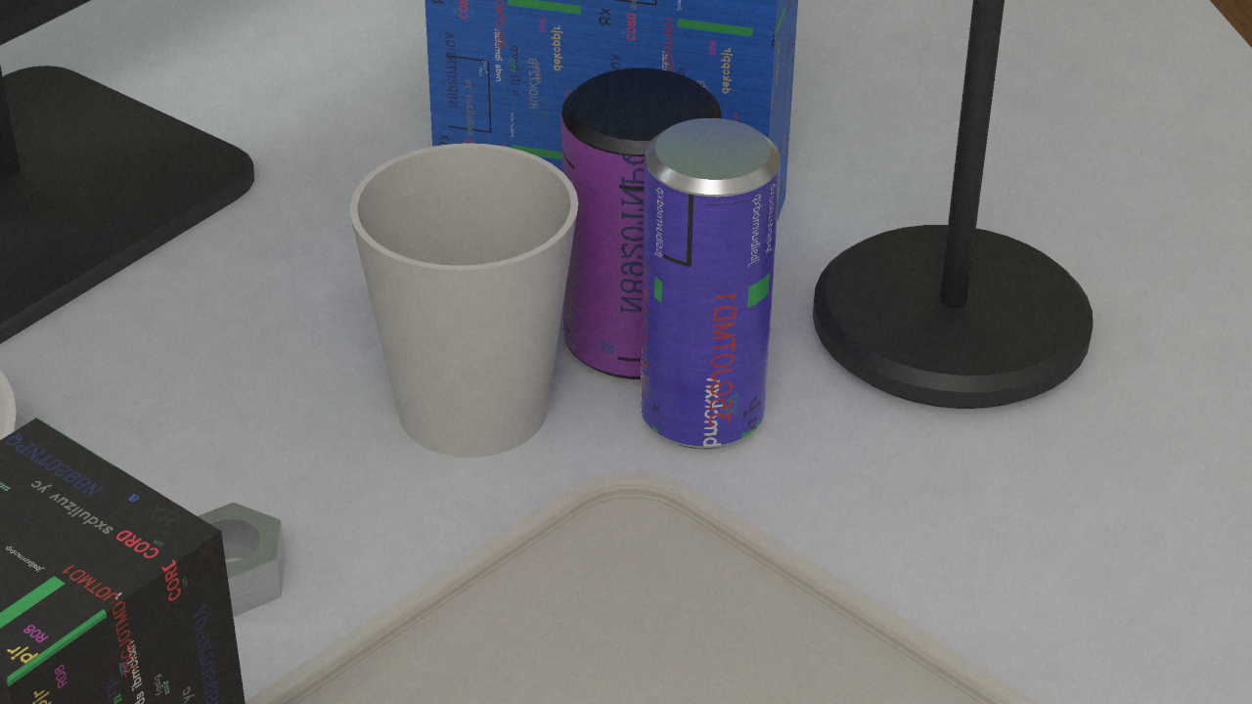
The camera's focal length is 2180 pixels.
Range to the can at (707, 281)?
33.6 in
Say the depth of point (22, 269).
39.0 in
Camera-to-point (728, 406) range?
35.2 in
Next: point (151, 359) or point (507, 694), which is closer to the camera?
point (507, 694)
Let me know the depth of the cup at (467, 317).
33.4 in
